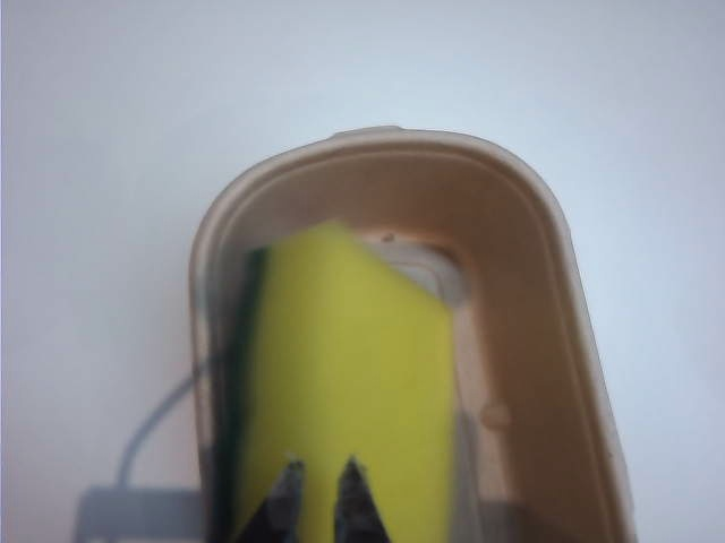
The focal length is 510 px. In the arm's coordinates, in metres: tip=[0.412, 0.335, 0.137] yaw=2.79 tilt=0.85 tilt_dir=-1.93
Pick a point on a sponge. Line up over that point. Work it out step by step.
Sponge: at (344, 375)
Where the gripper would land: (333, 458)
Error right in the picture ≈ 0.003 m
Error up in the picture ≈ 0.022 m
Picture right, in the arm's axes = (cos(yaw), sin(yaw)) = (cos(2.79), sin(2.79)) = (-0.939, 0.344)
Picture up, in the arm's axes = (-sin(yaw), cos(yaw)) = (-0.344, -0.939)
Move = error right · picture right + error up · picture up = 0.003 · (-0.939, 0.344) + 0.022 · (-0.344, -0.939) = (-0.010, -0.020) m
Target = tip + move = (0.412, 0.335) + (-0.010, -0.020) = (0.402, 0.315) m
Length of the move = √((-0.010)² + (-0.020)²) = 0.022 m
Lined up before moving (within 0.02 m)? 0.022 ≥ 0.02, so no
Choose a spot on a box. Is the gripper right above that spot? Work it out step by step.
Box: at (545, 294)
Where the gripper would land: (333, 458)
Error right in the picture ≈ 0.064 m
Error up in the picture ≈ 0.049 m
Picture right, in the arm's axes = (cos(yaw), sin(yaw)) = (cos(2.79), sin(2.79)) = (-0.939, 0.344)
Picture up, in the arm's axes = (-sin(yaw), cos(yaw)) = (-0.344, -0.939)
Move = error right · picture right + error up · picture up = 0.064 · (-0.939, 0.344) + 0.049 · (-0.344, -0.939) = (-0.077, -0.024) m
Target = tip + move = (0.412, 0.335) + (-0.077, -0.024) = (0.335, 0.311) m
Length of the move = √((-0.077)² + (-0.024)²) = 0.081 m
Lined up (within 0.02 m)? 0.081 ≥ 0.02, so no
